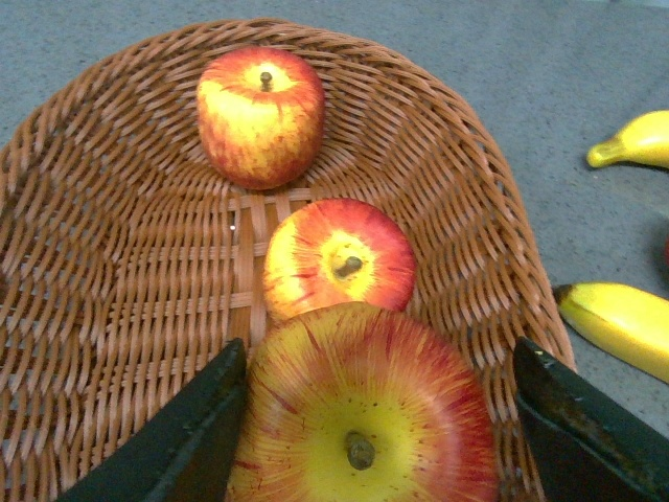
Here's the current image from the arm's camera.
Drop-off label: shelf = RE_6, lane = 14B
please estimate depth for pixel [199, 217]
I need it in inches. Just the number.
9.4
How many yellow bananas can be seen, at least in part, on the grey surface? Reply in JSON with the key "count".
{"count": 2}
Estimate how far the held apple at pixel [367, 418] lies from the ribbed wicker basket at pixel [125, 261] in the physical scene. I need it in inches. Just the number.
7.1
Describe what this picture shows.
A dark gripper holds a red and yellow apple above a brown wicker basket with more apples in it, and yellow bananas lie on the grey surface to the right.
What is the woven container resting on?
It is resting on a grey speckled surface.
between pixel [318, 472] and the ribbed wicker basket at pixel [125, 261] which is further from camera
ribbed wicker basket at pixel [125, 261]
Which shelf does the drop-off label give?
The label gives shelf RE_6.
